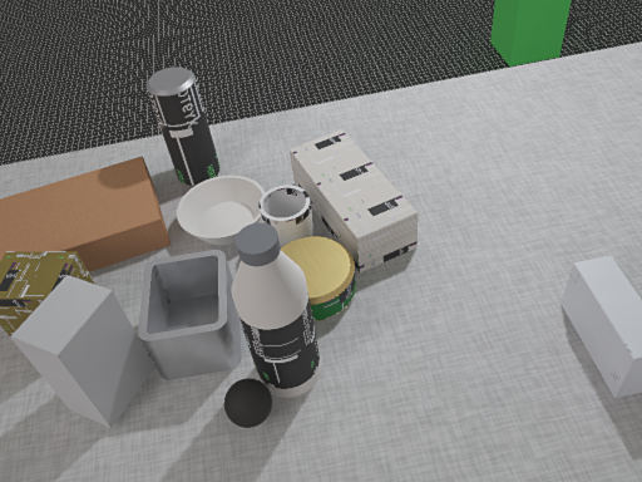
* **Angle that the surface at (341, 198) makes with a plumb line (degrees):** 90 deg
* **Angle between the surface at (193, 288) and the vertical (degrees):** 0 deg
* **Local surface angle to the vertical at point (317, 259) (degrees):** 90 deg
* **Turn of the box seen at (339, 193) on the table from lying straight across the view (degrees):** 64 deg
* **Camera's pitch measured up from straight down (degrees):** 44 deg
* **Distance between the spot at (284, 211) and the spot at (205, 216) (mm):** 99mm
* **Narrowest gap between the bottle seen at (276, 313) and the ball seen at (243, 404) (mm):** 4mm
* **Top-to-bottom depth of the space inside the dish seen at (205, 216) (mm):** 25mm
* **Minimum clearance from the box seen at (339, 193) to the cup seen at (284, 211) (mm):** 15mm
